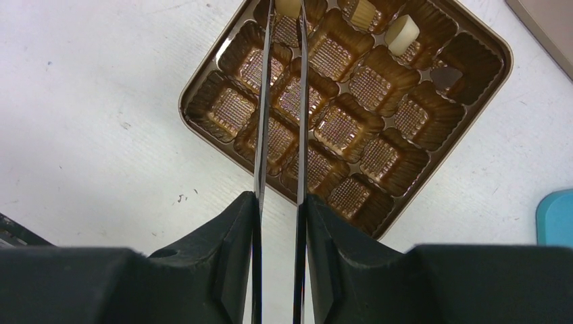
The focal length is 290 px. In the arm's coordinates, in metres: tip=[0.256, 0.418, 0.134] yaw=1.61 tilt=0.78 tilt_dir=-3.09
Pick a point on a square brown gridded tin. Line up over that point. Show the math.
Square brown gridded tin: at (396, 107)
Spot straight below the gripper: (281, 170)
Offset right in the picture ≈ 0.095 m
Offset up in the picture ≈ 0.054 m
Picture right, in the arm's axes = (cos(yaw), sin(yaw)) = (cos(1.61), sin(1.61)) = (-0.039, 0.999)
Picture up, in the arm's axes = (-sin(yaw), cos(yaw)) = (-0.999, -0.039)
Move = offset right · picture right + offset up · picture up = 0.095 · (-0.039, 0.999) + 0.054 · (-0.999, -0.039) = (-0.058, 0.093) m
Goal = tip + move = (0.256, 0.418) + (-0.058, 0.093) = (0.198, 0.511) m
Distance to move = √((-0.058)² + 0.093²) = 0.110 m
Lined up before moving (within 0.02 m)? 0.110 ≥ 0.02, so no
